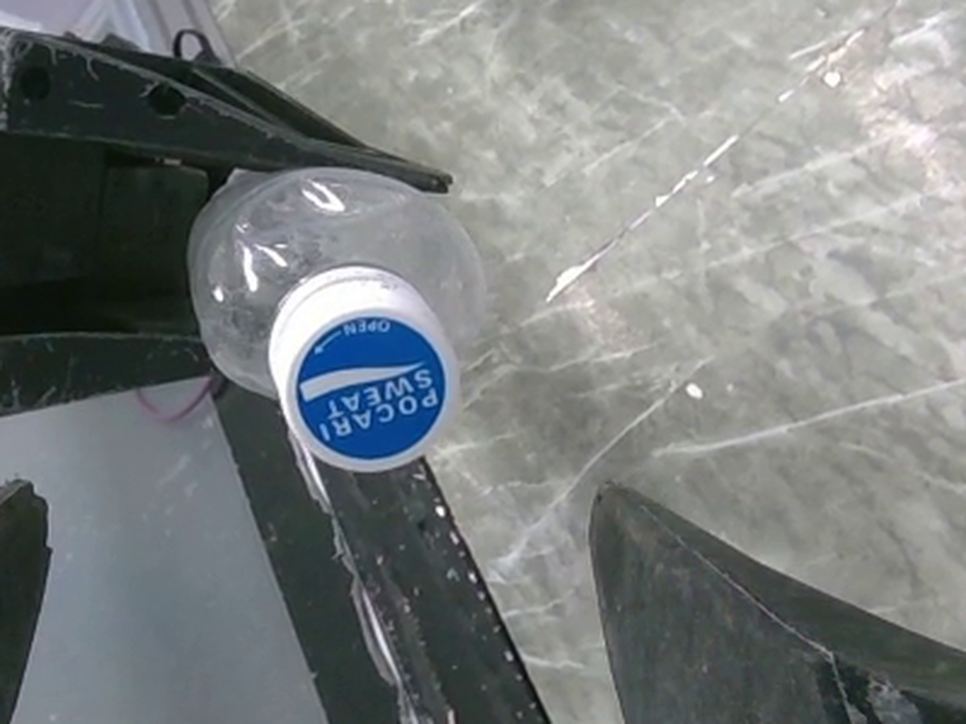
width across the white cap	29 millimeters
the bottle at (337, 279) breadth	61 millimeters
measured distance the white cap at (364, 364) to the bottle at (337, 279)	18 millimeters
